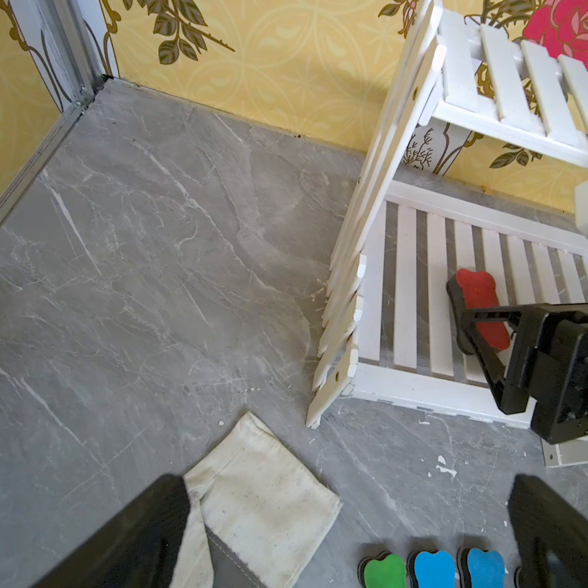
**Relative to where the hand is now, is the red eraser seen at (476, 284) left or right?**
right

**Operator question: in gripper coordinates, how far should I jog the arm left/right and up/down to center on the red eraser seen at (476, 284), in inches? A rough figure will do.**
right 5, down 2

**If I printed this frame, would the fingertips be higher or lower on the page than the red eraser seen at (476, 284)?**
lower

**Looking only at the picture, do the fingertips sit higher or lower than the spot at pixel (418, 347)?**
lower

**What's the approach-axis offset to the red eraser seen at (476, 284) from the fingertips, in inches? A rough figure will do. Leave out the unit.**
9

